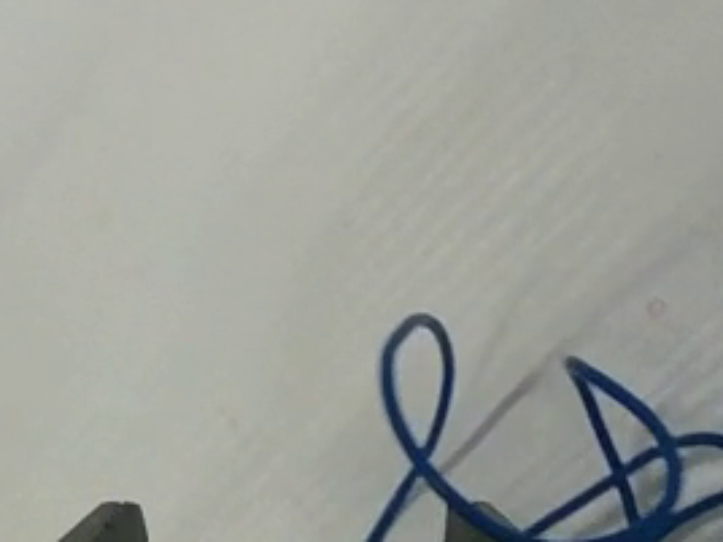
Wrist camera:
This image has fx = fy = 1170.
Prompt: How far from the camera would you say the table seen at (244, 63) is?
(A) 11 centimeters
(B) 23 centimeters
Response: (B) 23 centimeters

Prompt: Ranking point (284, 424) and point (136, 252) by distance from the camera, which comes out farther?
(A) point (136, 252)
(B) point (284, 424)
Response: (A) point (136, 252)

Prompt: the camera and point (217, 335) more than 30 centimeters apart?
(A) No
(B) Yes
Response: (A) No

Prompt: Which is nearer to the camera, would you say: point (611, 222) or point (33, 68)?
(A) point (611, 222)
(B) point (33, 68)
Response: (A) point (611, 222)

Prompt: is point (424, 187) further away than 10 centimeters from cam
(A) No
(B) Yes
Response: (B) Yes

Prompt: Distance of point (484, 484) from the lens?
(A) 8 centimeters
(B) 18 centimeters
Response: (B) 18 centimeters

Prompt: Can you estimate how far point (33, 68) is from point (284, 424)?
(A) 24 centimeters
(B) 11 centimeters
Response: (B) 11 centimeters

